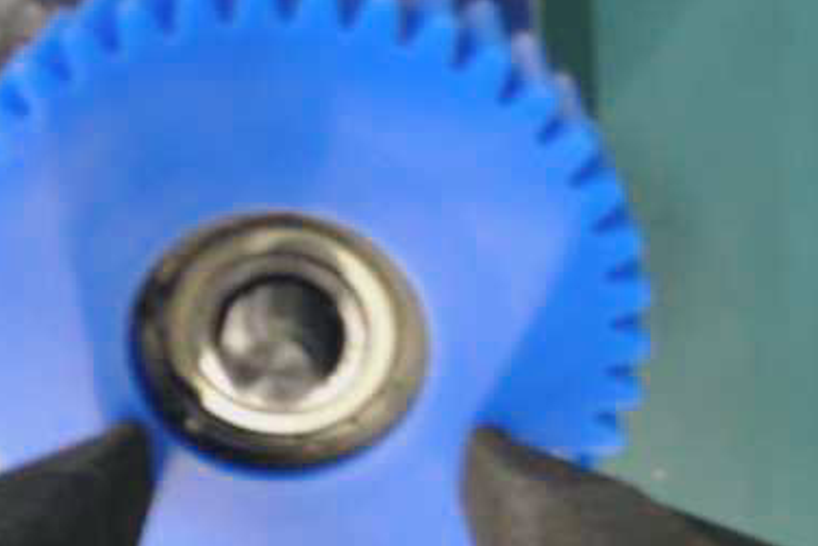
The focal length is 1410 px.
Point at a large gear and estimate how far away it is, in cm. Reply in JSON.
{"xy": [296, 259], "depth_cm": 15.9}
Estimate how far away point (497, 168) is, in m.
0.15
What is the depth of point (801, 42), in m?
0.21
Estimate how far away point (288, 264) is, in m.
0.16
